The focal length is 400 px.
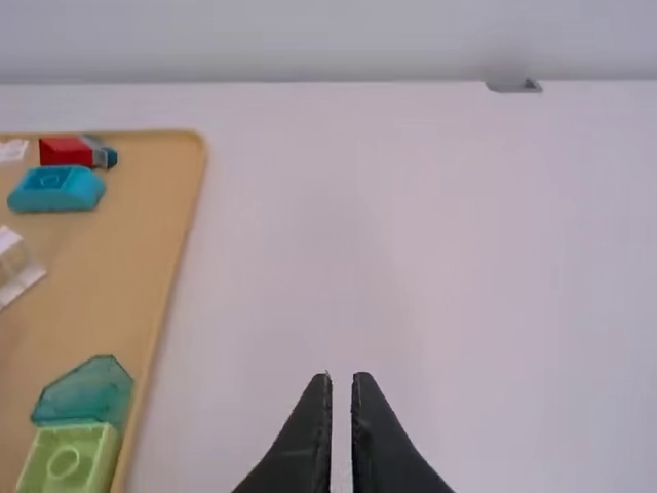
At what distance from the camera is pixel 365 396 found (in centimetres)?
7.9

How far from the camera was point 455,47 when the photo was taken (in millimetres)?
496

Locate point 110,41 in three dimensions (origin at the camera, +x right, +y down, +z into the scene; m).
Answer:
(-0.268, -0.246, 0.468)

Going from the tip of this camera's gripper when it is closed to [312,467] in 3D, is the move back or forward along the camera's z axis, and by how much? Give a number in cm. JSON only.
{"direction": "back", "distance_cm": 3.8}

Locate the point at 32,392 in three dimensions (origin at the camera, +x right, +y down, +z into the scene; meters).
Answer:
(-0.171, 0.080, 0.222)

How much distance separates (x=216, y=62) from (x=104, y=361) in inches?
16.05

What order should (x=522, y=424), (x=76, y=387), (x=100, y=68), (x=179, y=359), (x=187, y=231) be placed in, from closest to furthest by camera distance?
(x=76, y=387), (x=522, y=424), (x=179, y=359), (x=187, y=231), (x=100, y=68)

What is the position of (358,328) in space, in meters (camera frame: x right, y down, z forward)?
(0.014, 0.050, 0.260)

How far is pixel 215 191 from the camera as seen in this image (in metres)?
0.347

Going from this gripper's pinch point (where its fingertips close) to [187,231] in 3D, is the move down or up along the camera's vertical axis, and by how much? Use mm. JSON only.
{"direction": "up", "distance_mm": 49}

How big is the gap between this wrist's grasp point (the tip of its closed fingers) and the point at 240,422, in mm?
147

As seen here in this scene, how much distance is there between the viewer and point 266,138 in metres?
0.404

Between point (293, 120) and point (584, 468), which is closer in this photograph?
point (584, 468)

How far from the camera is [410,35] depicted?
0.482m

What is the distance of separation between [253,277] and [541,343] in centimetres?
19.7

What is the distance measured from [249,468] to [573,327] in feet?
0.714

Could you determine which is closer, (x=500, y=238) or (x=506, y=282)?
(x=506, y=282)

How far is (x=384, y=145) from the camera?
399 millimetres

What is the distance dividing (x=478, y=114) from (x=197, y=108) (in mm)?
313

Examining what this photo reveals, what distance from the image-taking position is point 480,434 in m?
0.216

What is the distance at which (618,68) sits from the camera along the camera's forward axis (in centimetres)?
52.7

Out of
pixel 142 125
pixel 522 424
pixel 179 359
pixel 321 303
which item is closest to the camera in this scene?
pixel 522 424

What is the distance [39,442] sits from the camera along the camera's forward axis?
0.182 m

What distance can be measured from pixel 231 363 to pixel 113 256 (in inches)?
5.09

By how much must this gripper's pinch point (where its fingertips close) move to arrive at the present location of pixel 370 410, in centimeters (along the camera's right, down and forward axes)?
(0.5, -0.5, -2.2)

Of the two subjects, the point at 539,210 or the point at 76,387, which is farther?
the point at 539,210

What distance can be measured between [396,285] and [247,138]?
22.5 cm
